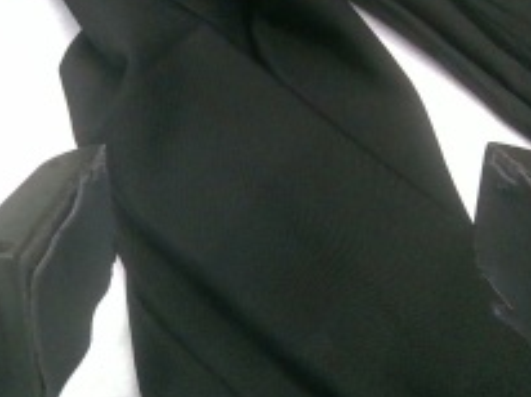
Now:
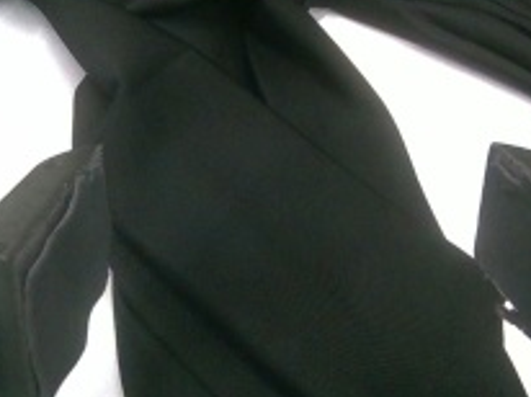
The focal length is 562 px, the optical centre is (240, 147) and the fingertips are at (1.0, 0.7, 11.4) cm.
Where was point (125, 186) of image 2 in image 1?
[140, 167]
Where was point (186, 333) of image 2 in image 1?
[206, 326]
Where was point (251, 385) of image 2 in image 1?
[274, 383]
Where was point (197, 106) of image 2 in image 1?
[216, 83]
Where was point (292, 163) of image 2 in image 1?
[317, 147]
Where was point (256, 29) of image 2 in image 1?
out of view
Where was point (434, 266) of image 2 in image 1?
[465, 254]
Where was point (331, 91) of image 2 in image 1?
[352, 68]
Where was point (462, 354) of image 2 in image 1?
[498, 353]
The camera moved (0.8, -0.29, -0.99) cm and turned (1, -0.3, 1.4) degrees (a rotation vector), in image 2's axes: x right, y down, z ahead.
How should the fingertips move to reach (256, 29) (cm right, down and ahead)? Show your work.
In image 1: out of view, so can't triangulate
Estimated depth ≈ 20.5 cm
Right of the camera = (x - centre x) · depth / focal length = (256 - 240) · 20.5 / 562 = 0.6 cm
Down from the camera = (y - centre y) · depth / focal length = (29 - 147) · 20.5 / 562 = -4.3 cm
Offset = (right, down, depth) - fingertips = (0.6, -4.3, 20.5) - (1.0, 0.7, 11.4) = (-0.4, -5.0, 9.1) cm
Would closing now pinch that exact spot? no
